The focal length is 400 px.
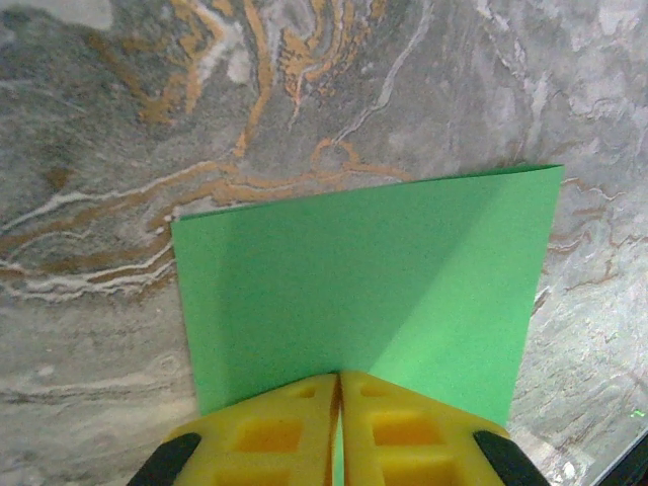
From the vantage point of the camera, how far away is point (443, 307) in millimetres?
102

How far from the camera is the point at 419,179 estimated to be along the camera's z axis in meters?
0.08

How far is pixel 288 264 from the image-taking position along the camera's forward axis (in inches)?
2.88

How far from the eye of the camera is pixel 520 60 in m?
0.09

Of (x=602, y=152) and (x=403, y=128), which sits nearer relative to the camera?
(x=403, y=128)

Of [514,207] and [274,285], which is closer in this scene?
[274,285]

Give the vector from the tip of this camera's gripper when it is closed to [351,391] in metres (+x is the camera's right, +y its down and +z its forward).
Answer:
(0.003, -0.006, -0.015)

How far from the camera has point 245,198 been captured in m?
0.07

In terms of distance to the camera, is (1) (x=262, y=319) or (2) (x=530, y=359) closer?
(1) (x=262, y=319)

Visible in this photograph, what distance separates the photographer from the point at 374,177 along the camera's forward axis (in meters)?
0.08

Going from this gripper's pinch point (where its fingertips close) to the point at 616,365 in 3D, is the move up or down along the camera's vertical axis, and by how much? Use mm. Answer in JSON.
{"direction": "down", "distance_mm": 29}

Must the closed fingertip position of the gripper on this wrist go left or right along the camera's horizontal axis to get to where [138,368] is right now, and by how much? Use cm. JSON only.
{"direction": "left", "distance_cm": 3.3}

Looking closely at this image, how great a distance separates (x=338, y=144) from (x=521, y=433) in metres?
0.16

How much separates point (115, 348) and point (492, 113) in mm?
89

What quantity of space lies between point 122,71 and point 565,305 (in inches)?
6.17

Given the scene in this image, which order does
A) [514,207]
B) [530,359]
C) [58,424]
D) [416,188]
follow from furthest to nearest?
[530,359] → [514,207] → [416,188] → [58,424]

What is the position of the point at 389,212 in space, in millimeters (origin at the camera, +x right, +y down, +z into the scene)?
(12, -6, 82)

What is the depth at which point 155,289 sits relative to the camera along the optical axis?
6.2 centimetres

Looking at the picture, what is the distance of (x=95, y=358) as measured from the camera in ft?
0.20

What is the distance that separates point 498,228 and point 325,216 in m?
0.05

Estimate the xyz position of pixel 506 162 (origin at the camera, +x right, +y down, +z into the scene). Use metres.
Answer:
(0.044, -0.020, 0.099)

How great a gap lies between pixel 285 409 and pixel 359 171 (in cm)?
4.6

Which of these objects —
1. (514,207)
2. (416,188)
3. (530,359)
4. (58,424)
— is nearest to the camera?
(58,424)

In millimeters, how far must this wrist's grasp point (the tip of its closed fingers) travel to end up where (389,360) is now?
16

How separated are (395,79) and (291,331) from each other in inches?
2.04

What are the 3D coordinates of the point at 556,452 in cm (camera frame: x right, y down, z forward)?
(11.8, 10.8, 20.4)

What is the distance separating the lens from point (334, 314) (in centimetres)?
8.4
